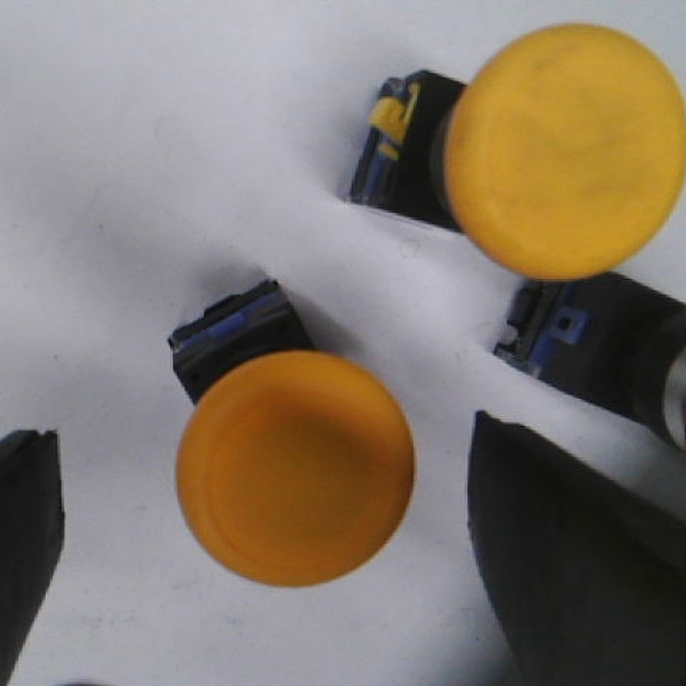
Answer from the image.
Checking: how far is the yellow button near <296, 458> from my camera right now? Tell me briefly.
Looking through the camera, the yellow button near <296, 458> is about 0.109 m away.
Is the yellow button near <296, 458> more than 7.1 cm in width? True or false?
False
